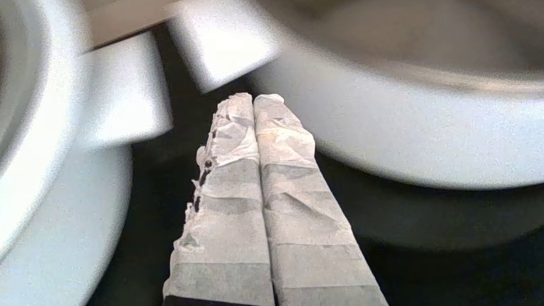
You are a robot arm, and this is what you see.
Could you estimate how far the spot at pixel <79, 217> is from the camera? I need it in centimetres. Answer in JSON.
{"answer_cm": 24}

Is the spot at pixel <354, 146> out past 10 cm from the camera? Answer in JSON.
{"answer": true}

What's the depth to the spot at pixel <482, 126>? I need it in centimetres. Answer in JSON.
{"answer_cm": 24}

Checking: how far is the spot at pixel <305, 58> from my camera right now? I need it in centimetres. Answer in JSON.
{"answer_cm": 25}

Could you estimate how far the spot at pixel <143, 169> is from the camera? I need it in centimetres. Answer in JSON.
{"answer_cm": 32}

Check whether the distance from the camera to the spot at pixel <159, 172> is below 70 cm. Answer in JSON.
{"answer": true}

